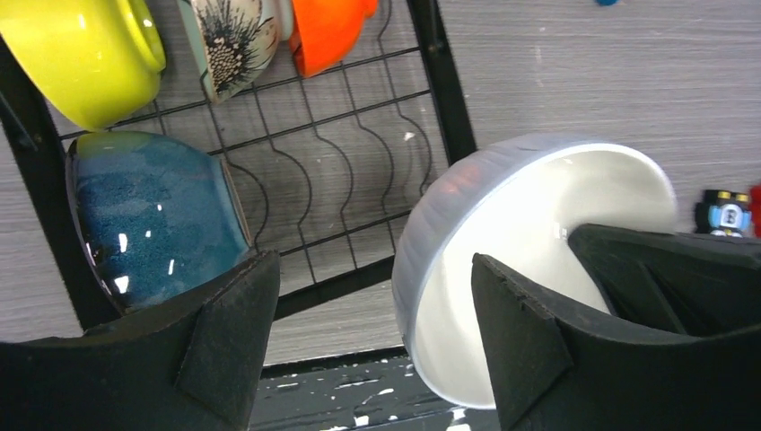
So is the teal bowl near (153, 216) closer to the fingertips, or the flower-painted bowl near (229, 46)? Tell me briefly.
closer: the teal bowl
Which is closer, the orange bowl near (328, 30) or the lime green bowl near (82, 54), to the gripper fingertips? Tell me briefly.
Closest is the orange bowl.
